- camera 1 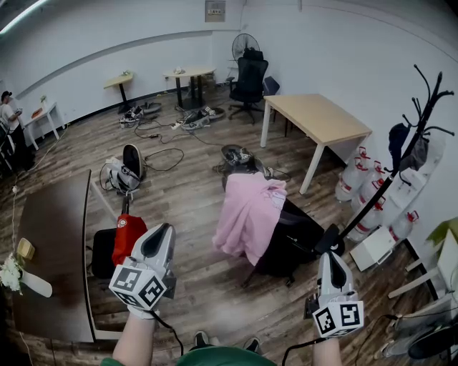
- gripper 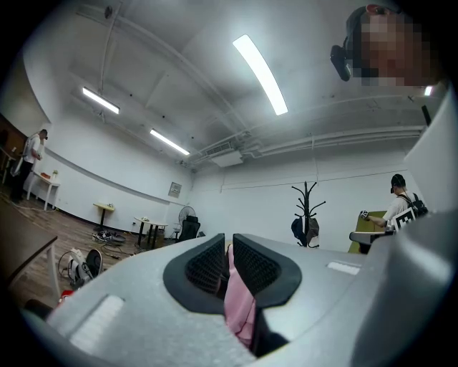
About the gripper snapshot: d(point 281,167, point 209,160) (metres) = 2.7
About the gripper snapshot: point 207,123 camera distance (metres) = 2.8
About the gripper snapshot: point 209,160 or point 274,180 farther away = point 209,160
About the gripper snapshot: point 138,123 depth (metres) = 2.6
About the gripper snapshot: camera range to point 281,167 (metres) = 2.6
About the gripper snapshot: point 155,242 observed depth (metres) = 2.9
